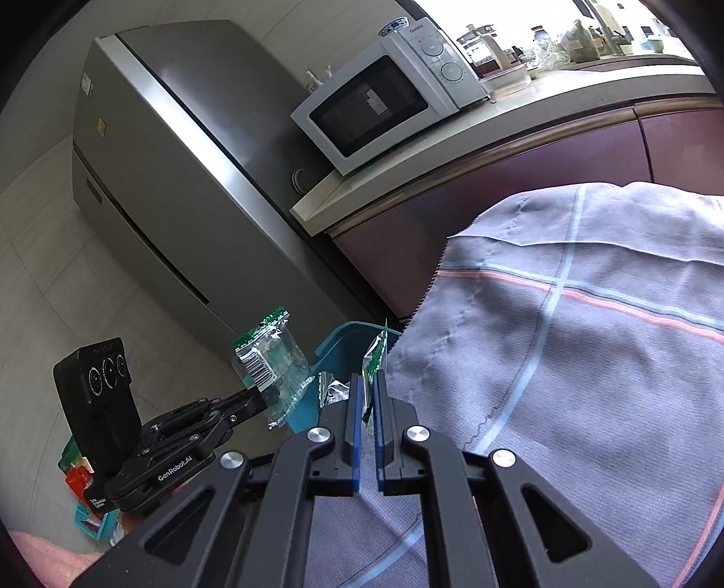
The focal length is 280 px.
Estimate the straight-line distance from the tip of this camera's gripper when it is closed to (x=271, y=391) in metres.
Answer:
0.079

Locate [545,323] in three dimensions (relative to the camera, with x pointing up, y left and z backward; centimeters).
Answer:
(-0.6, -12.1, -15.8)

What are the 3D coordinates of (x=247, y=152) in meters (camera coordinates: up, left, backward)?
(0.397, 0.286, -0.557)

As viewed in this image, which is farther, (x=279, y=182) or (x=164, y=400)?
(x=164, y=400)

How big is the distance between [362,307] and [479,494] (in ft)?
2.282

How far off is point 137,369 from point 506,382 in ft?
4.686

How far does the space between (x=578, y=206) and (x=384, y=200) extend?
391 millimetres

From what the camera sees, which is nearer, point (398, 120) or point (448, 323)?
point (448, 323)

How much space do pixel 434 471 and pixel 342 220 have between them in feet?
1.947

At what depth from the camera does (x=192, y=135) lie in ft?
1.446

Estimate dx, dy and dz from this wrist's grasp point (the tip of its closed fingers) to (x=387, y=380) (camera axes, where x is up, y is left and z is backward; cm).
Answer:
(-2.1, -1.9, -10.5)

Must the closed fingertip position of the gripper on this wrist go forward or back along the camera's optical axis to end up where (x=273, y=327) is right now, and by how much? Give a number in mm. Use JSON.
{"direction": "forward", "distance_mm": 56}

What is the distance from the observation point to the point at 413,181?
0.474 m

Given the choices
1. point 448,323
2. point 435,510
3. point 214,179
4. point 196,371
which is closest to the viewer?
point 435,510

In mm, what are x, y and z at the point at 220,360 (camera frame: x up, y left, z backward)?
(-246, 759, -1316)

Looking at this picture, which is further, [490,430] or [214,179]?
[214,179]

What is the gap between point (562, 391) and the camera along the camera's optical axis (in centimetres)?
12.9

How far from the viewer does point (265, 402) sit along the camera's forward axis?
0.178 metres

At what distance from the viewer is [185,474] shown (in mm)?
110

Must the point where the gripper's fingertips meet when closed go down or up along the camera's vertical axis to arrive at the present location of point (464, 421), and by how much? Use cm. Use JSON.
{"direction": "down", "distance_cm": 3.1}

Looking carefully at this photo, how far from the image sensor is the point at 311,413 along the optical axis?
0.436m

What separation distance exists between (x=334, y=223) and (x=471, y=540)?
620 millimetres

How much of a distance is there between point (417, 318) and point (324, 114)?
0.636m

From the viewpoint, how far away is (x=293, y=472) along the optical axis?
0.063 m

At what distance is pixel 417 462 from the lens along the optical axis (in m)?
0.070

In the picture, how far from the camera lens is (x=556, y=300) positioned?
16.0 cm

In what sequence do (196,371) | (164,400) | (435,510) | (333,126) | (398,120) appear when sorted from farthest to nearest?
(196,371)
(164,400)
(333,126)
(398,120)
(435,510)
